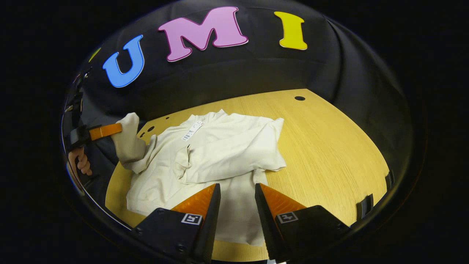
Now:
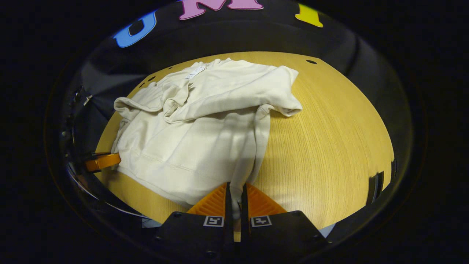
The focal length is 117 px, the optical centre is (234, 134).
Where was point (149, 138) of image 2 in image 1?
[167, 196]
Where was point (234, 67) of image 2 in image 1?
[228, 122]
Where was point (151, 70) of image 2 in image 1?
[149, 117]
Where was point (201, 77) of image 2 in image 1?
[200, 135]
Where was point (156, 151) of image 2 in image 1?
hidden
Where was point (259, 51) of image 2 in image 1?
[249, 95]
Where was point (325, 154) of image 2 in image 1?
[310, 197]
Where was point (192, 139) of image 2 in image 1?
hidden
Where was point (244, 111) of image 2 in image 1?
[242, 175]
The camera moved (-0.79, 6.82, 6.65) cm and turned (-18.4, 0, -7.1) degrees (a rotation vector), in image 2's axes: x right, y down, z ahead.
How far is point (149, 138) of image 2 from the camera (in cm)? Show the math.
In image 1: (167, 196)
Lens distortion: too large to triangulate
Estimated depth ≈ 20.1 cm
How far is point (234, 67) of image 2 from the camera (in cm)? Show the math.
In image 1: (228, 122)
Lens distortion: too large to triangulate
Estimated depth ≈ 33.9 cm
